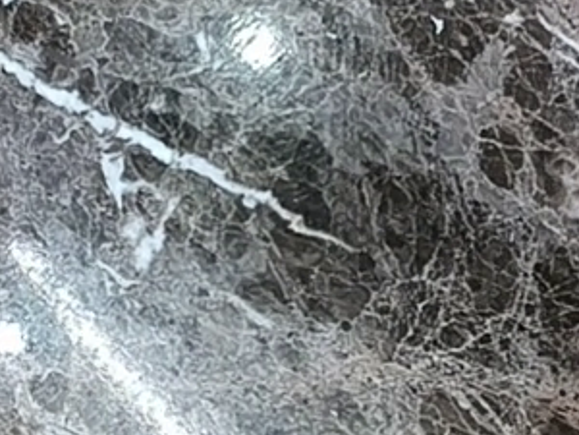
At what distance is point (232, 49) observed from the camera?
8.72 inches

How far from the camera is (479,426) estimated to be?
193 mm

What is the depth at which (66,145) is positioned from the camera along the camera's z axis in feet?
0.763

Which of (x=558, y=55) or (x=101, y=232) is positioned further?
(x=101, y=232)

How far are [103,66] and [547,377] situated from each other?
0.186m

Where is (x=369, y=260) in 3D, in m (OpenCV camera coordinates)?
(0.025, 0.013, 0.205)

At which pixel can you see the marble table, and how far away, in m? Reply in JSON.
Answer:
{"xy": [273, 93], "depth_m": 0.217}

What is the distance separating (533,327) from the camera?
192mm

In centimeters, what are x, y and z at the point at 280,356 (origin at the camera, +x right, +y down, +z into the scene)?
(-0.3, 4.4, 20.8)

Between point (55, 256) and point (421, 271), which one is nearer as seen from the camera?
point (421, 271)

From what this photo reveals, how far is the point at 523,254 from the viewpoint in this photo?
19.5 cm

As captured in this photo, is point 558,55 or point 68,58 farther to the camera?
point 68,58

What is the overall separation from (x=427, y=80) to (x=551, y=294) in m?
0.078

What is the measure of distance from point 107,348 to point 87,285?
24 millimetres

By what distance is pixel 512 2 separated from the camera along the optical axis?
0.202 m

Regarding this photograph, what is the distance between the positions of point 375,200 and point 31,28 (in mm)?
151

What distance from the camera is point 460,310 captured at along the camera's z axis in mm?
198

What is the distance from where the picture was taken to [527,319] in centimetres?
19.3
